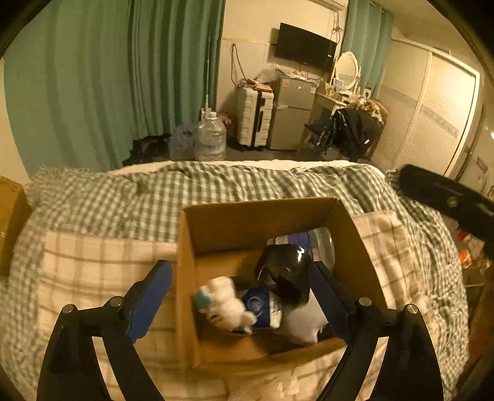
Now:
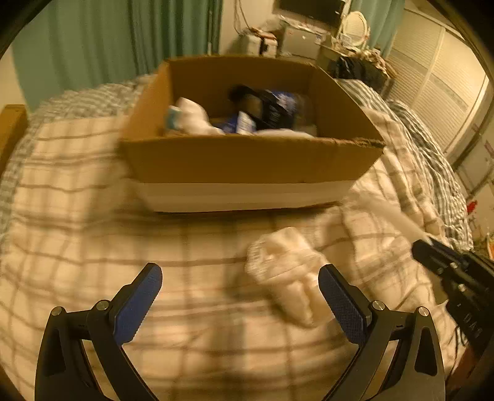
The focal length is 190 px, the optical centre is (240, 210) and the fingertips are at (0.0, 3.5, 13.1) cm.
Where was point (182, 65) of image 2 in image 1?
[200, 213]
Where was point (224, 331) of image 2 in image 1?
out of view
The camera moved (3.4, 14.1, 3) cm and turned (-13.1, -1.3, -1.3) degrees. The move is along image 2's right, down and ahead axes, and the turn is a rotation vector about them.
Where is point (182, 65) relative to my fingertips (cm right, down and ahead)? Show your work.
Match in image 1: (200, 213)
Lens distortion: too large to triangulate
Depth ≈ 18.6 cm
Right of the camera ≈ -7.5 cm
Down from the camera ≈ -18.9 cm
From the fingertips = (right, down, depth) − fingertips = (-7.5, -18.9, 18.6) − (0.0, 3.5, 13.1) = (-7.5, -22.4, 5.5) cm
Would the fingertips close on that exact spot? no
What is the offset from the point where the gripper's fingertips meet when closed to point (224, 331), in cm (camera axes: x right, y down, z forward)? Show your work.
Match in image 1: out of view, so can't triangulate
Depth ≈ 13.9 cm
Right of the camera ≈ -1.3 cm
Down from the camera ≈ 10.4 cm
From the fingertips = (right, down, depth) − fingertips = (-1.3, 10.4, 13.9) − (0.0, 3.5, 13.1) = (-1.3, 6.9, 0.8) cm
Would the fingertips close on that exact spot? no
